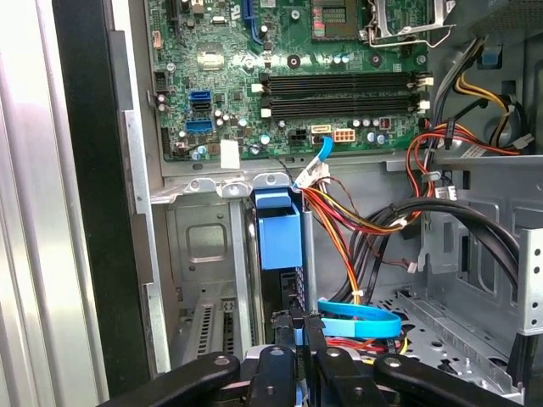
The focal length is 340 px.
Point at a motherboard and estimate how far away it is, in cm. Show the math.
Location: (270, 75)
Opposite edges: (153, 80), (427, 80)
Span in the image = 427 − 153 = 274 px
Physical span ≈ 23.8 cm
Distance from the camera = focal length × physical span ÷ span in the image = 340 × 23.8 ÷ 274 = 29.5 cm
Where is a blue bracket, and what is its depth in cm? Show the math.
Location: (280, 220)
Opposite edges: (275, 189), (283, 268)
Span in the image = √((283 − 275)² + (268 − 189)²) = 79 px
Physical span ≈ 4.0 cm
Distance from the camera = focal length × physical span ÷ span in the image = 340 × 4.0 ÷ 79 = 17.2 cm
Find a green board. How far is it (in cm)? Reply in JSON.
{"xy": [217, 58], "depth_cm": 28.8}
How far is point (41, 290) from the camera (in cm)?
30.9
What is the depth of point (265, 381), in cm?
9.5
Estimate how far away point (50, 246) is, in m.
0.306
